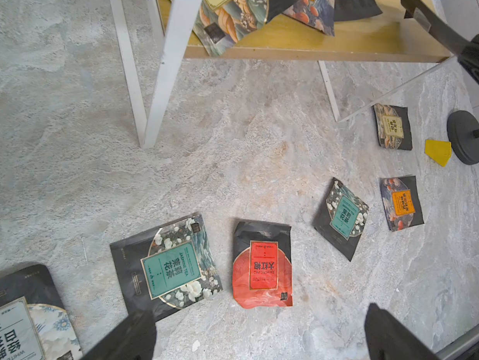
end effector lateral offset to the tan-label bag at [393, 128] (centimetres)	22.9 to the right
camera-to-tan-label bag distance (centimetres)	45.2
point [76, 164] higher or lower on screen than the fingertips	higher
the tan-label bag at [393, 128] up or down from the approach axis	down
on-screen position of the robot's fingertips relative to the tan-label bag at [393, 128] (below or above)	below
